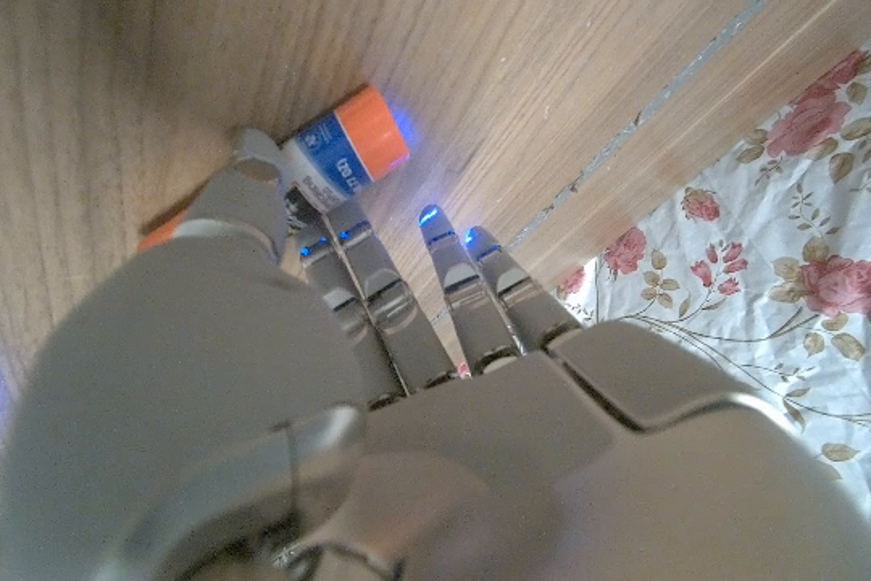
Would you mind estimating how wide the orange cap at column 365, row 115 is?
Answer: 0.017 meters
